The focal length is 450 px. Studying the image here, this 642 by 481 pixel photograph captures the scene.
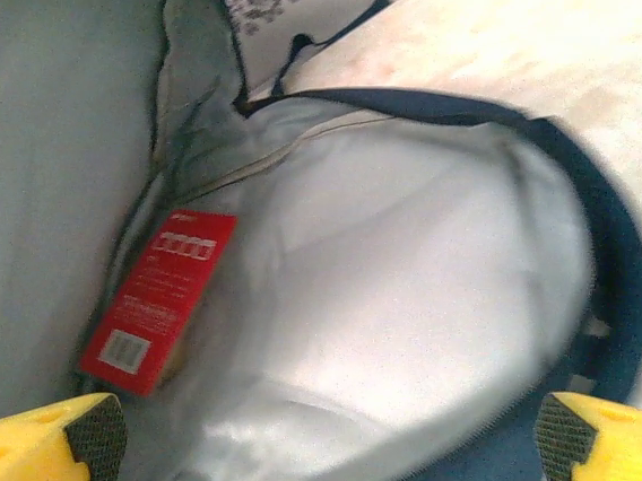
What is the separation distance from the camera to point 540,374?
224 millimetres

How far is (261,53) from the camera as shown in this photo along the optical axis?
51.1cm

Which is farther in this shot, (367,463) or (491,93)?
(491,93)

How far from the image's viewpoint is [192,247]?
0.32 meters

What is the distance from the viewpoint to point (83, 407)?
83mm

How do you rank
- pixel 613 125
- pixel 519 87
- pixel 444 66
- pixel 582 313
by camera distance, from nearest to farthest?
pixel 582 313 → pixel 613 125 → pixel 519 87 → pixel 444 66

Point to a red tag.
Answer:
[159, 300]

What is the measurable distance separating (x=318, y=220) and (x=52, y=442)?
0.26m

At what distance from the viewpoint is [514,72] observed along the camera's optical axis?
1.067 ft

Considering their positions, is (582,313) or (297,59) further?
(297,59)

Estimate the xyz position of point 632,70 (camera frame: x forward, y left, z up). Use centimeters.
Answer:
(27.7, -19.7, 10.8)

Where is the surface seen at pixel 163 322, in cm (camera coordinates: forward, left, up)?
(30.2, 10.7, -5.6)

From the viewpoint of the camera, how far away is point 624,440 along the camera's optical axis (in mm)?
67

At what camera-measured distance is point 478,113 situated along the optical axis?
0.30 m

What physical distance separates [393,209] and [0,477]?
0.857 feet

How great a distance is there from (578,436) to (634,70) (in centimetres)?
28.7

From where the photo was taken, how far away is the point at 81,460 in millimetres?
80
